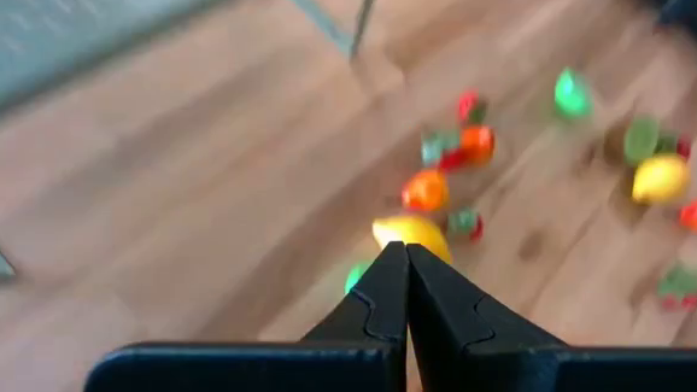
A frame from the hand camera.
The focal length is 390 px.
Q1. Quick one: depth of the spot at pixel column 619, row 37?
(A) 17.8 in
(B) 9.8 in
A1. A

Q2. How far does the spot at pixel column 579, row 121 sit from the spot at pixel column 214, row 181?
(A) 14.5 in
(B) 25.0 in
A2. A

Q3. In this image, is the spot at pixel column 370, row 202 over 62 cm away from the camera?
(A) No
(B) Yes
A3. A

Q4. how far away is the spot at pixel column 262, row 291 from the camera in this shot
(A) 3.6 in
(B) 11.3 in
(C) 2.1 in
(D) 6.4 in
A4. B

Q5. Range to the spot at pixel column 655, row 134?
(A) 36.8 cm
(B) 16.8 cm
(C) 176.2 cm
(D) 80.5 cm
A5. A

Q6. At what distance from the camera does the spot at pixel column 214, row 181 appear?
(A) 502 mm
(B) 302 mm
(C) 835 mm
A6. B

